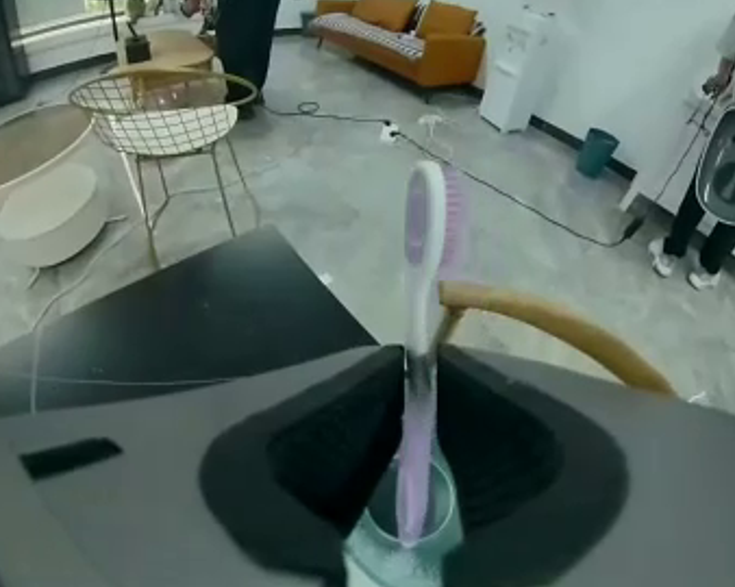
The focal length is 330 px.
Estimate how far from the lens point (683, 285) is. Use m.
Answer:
1.226
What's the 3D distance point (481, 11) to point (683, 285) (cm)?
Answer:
240.4
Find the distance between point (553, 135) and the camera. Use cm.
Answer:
200.2
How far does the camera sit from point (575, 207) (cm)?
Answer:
153.3
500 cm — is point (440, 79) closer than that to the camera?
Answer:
yes
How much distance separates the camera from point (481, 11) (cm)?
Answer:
180.3
